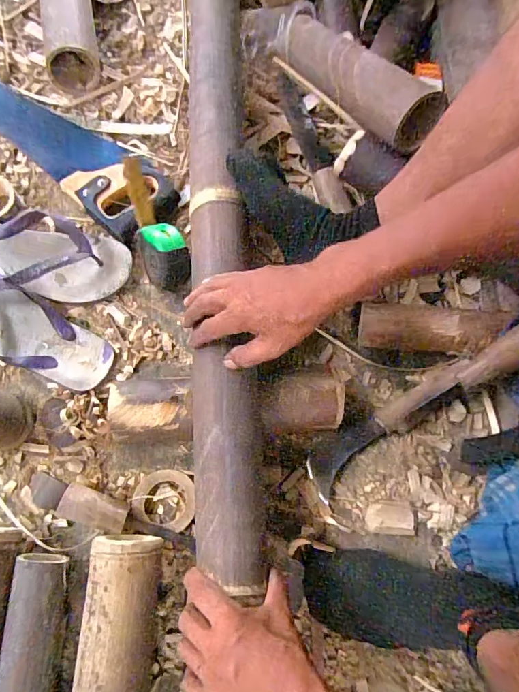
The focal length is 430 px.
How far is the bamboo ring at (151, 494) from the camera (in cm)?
53.5
